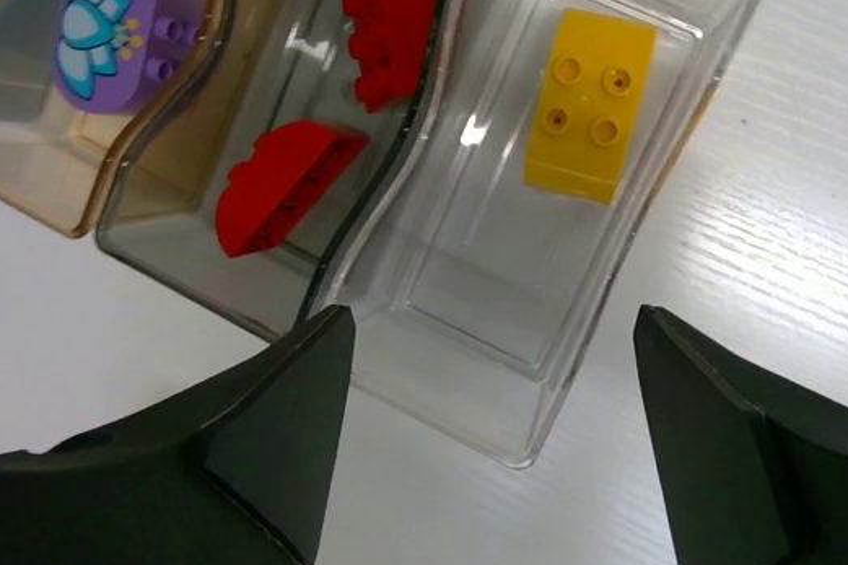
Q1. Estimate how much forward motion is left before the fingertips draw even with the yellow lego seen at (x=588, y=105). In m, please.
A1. 0.083 m or so.

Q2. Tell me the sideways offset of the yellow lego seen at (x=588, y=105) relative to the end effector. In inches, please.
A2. Roughly 1.2 in right for the yellow lego seen at (x=588, y=105).

